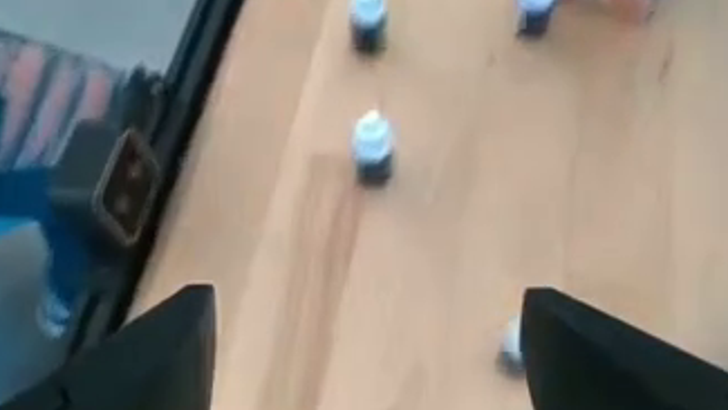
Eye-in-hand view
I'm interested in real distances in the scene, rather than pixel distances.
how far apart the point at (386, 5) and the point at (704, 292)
223 millimetres.
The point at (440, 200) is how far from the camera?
358 millimetres.
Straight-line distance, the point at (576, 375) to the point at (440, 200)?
268 millimetres.
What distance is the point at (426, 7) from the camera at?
417 millimetres.
